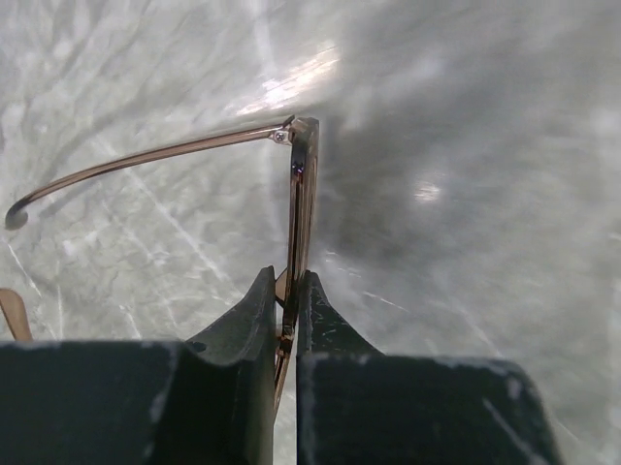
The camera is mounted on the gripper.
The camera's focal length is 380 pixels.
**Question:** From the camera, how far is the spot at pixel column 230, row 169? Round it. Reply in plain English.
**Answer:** From the look of it, the spot at pixel column 230, row 169 is 16 cm from the camera.

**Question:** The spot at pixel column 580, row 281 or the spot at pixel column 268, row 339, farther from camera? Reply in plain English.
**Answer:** Of the spot at pixel column 580, row 281 and the spot at pixel column 268, row 339, the one with the larger depth is the spot at pixel column 580, row 281.

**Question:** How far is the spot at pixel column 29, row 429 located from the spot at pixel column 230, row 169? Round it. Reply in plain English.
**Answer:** The distance separating the spot at pixel column 29, row 429 and the spot at pixel column 230, row 169 is roughly 14 cm.

